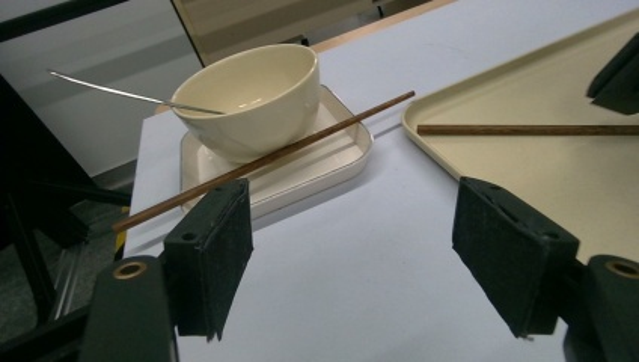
Which one is less deep in the scene, the point at column 333, row 98 or the held chopstick near column 526, row 128?
=> The held chopstick near column 526, row 128 is nearer.
Of the dish chopstick near column 264, row 163 and the point at column 498, row 231, which is a longer way from the camera?
=> The dish chopstick near column 264, row 163 is the more distant one.
How far is the tray near column 483, row 159 from me, looking through this camera?
=> Looks like 22.3 centimeters.
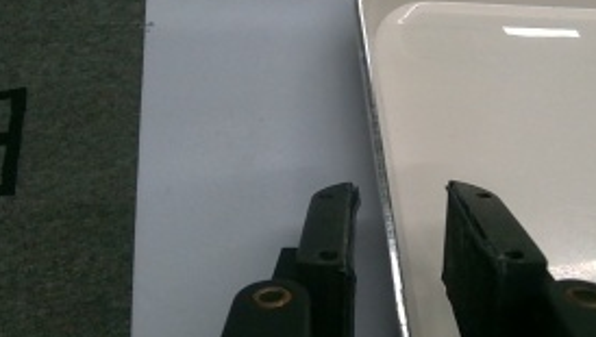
Which one is less deep in the scene, the white enamel tray near column 588, row 153 or the point at column 486, row 1?
=> The white enamel tray near column 588, row 153 is nearer.
How far is the point at column 9, row 272 from me, looking through this camera?
=> Looks like 71.7 centimeters.
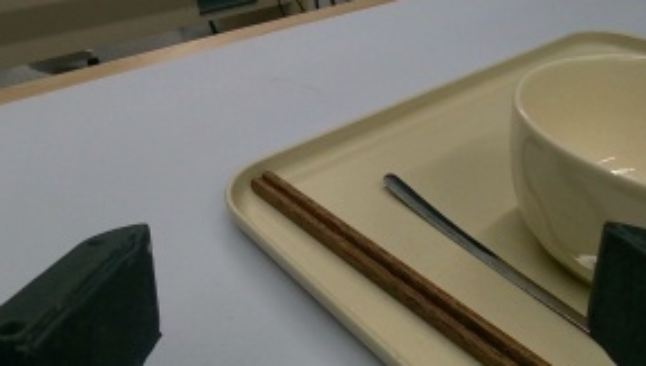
Which one is less deep in the scene, the point at column 324, row 61 or the spoon near column 481, row 252?
=> The spoon near column 481, row 252 is nearer.
How far is the chopsticks near column 427, row 308 from me, looking through this camera?
=> Looks like 17.7 centimeters.
